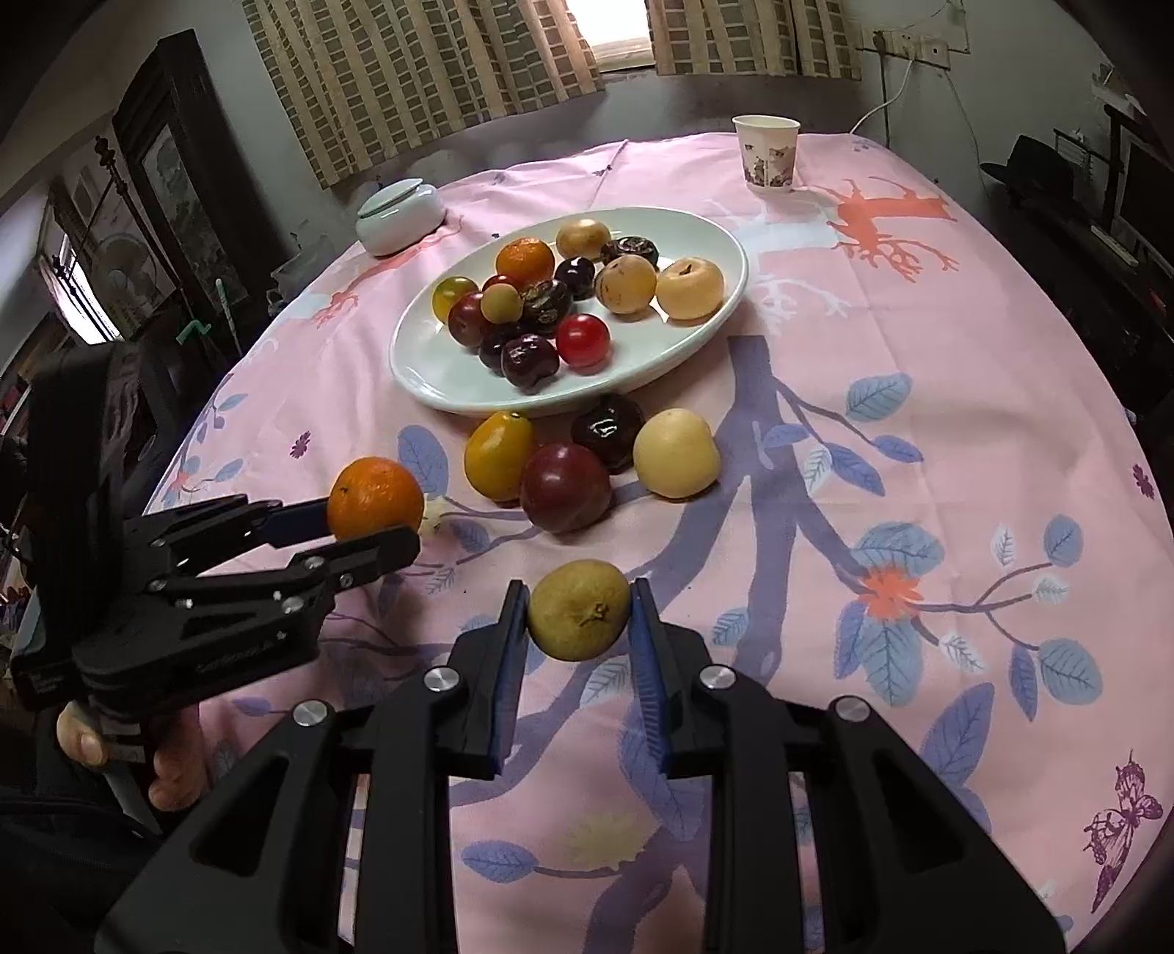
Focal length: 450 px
Would a finger opening of 17 millimeters be wide enough for the dark cherry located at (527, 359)? Yes or no? No.
With the gripper fingers opening to 80 millimeters, is the small tan fruit located at (674, 455) narrow enough to fit between them? Yes or no? Yes.
Given the location of the red tomato located at (580, 339), what camera-frame translation (left/right, up/down, forward/back) would bring the dark cherry located at (527, 359) to it? (Unit: mm) 30 millimeters to the right, 10 millimeters up, 4 millimeters back.
how far and which way, in camera directions (left/right, up/down, forward/back), is the red tomato located at (580, 339) from the small tan fruit located at (674, 455)? (Unit: mm) 39 millimeters to the left, 68 millimeters up, 60 millimeters forward.
Estimate the width of the red tomato located at (580, 339): is it above 50 millimeters? Yes or no? No.
